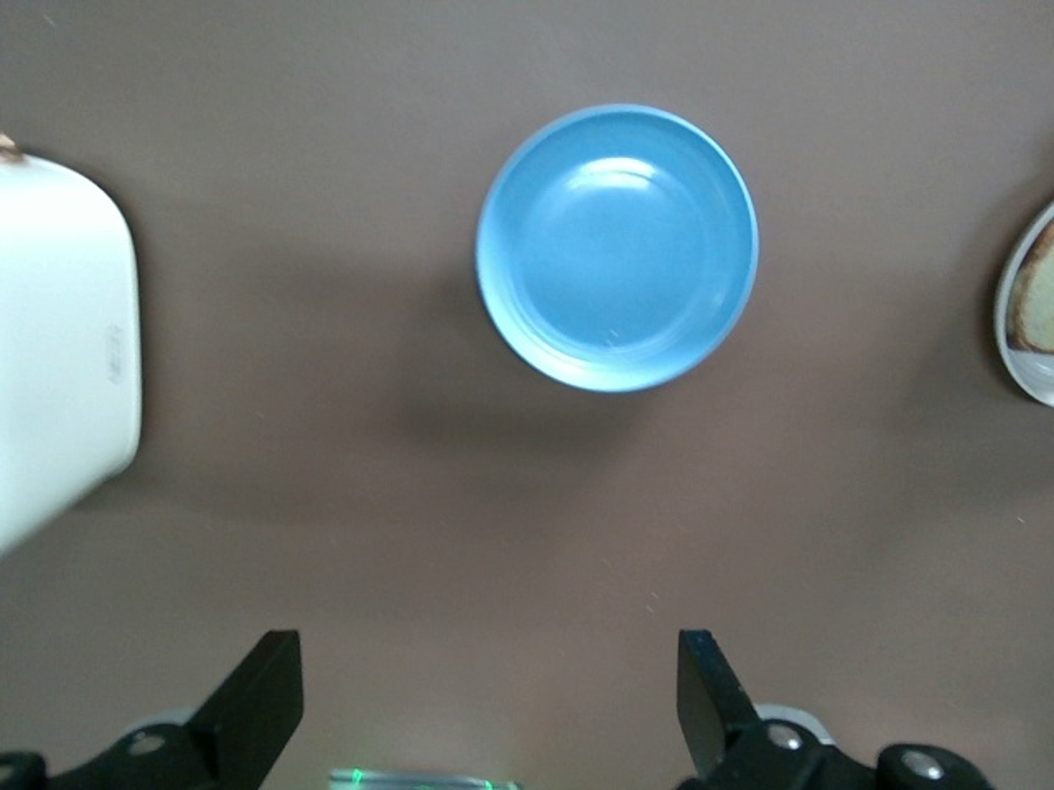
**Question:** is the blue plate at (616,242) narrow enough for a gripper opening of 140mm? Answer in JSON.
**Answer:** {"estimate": false}

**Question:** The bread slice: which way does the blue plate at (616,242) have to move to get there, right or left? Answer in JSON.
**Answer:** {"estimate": "right"}

